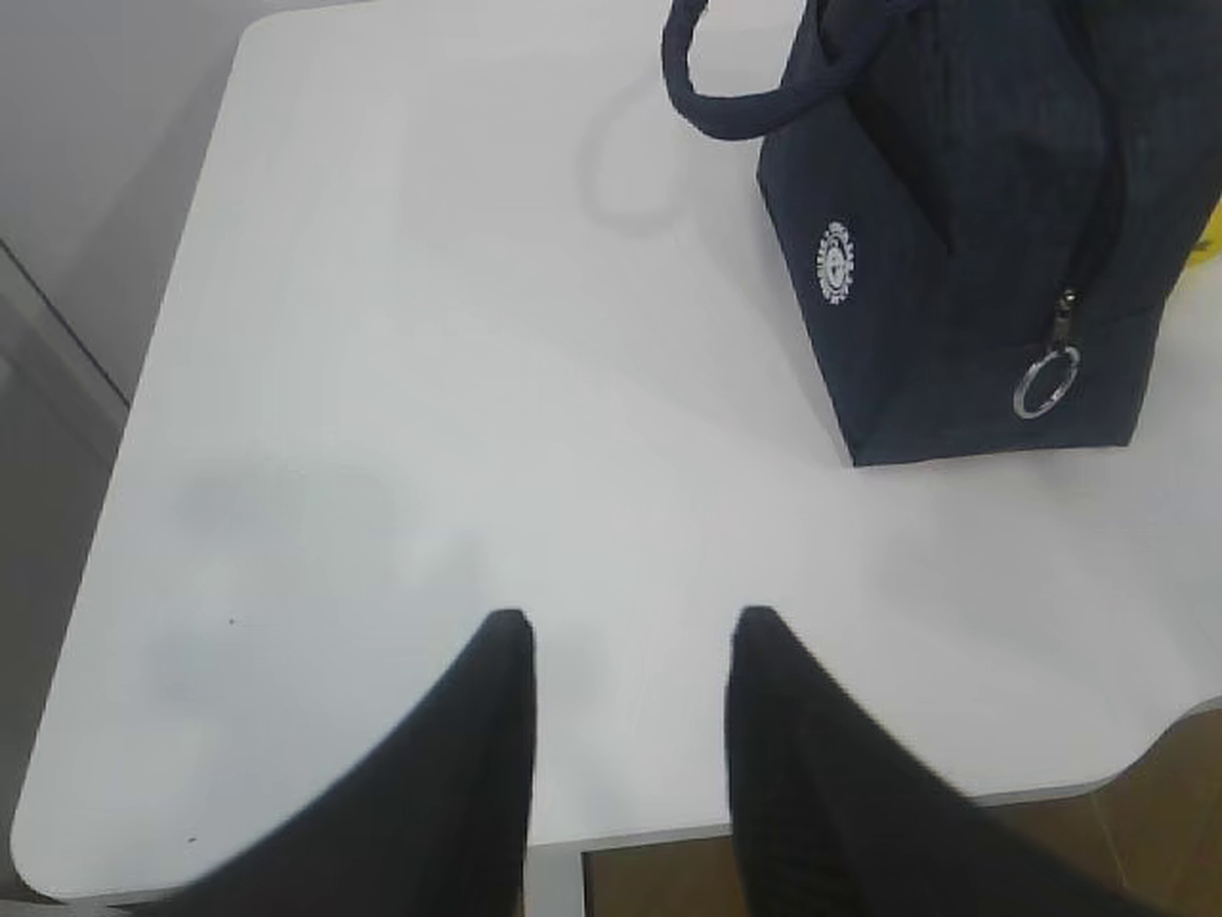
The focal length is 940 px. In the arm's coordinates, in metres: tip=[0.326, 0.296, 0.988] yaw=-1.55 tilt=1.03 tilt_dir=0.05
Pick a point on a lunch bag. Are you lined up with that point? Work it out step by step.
Lunch bag: at (974, 230)
Going straight down, the gripper lands: below the image
Offset right in the image ~ 0.111 m
Offset up in the image ~ 0.197 m
Image right, in the arm's axes = (cos(yaw), sin(yaw)) = (cos(-1.55), sin(-1.55)) = (0.021, -1.000)
Image up, in the arm's axes = (-sin(yaw), cos(yaw)) = (1.000, 0.021)
Move = offset right * image right + offset up * image up = 0.111 * (0.021, -1.000) + 0.197 * (1.000, 0.021) = (0.199, -0.107) m
Target = tip + move = (0.326, 0.296) + (0.199, -0.107) = (0.525, 0.189) m
Length of the move = sqrt(0.199**2 + (-0.107)**2) = 0.226 m
Lined up (within 0.02 m)? 0.226 >= 0.02, so no
